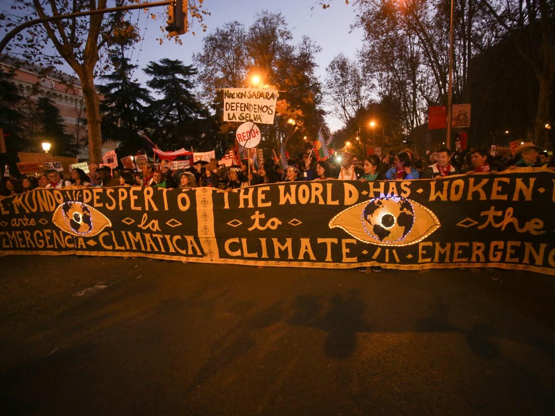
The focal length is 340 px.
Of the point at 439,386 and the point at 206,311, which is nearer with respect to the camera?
the point at 439,386

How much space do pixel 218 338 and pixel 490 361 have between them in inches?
92.6

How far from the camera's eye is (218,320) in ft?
12.0

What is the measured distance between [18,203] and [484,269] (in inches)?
331

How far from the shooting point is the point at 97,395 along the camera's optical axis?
8.48 feet

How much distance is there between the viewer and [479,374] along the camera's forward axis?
259cm

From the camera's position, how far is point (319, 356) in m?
2.93

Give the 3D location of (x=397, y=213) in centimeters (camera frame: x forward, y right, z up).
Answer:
(481, 170, -7)

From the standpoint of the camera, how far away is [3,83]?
2484cm

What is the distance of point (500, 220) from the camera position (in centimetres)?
453

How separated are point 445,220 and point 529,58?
14585 millimetres

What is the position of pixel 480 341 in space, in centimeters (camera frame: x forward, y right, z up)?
(302, 181, -118)

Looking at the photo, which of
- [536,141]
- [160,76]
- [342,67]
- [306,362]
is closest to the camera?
[306,362]

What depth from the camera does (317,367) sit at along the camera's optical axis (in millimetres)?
2786

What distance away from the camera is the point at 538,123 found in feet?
50.1

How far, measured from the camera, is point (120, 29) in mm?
13194

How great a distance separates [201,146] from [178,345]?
3472 cm

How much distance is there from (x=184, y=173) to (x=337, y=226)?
325 centimetres

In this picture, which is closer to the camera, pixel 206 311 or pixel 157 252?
pixel 206 311

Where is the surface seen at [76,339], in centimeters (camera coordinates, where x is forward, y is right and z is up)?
(342, -199, -131)

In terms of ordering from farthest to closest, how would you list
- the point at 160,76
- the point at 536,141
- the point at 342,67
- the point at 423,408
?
the point at 342,67 > the point at 160,76 > the point at 536,141 > the point at 423,408

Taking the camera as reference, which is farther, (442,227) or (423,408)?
(442,227)

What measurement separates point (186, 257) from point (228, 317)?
2351 mm
